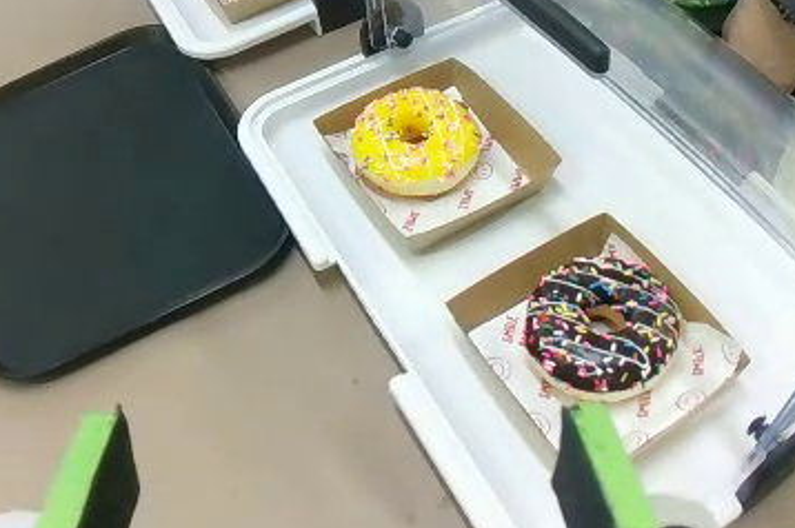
From the lens, the white display tray @ (620, 167) is about 557 mm away.
Between the yellow donut @ (414, 138) and the black tray @ (107, 207), the distance is 248 mm.
The yellow donut is roughly 93 mm across.
